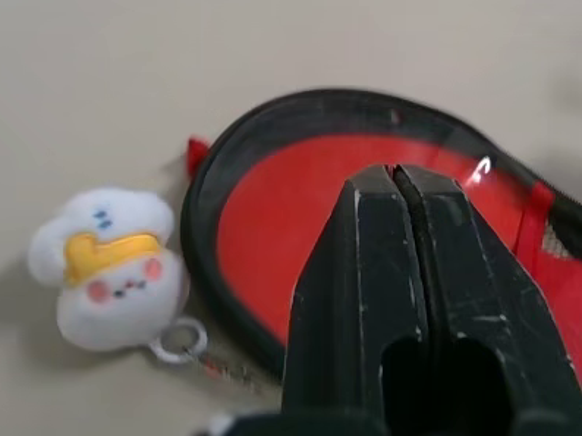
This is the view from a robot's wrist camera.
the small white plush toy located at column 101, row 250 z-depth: 21.4 cm
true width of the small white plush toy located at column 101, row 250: 5.5 cm
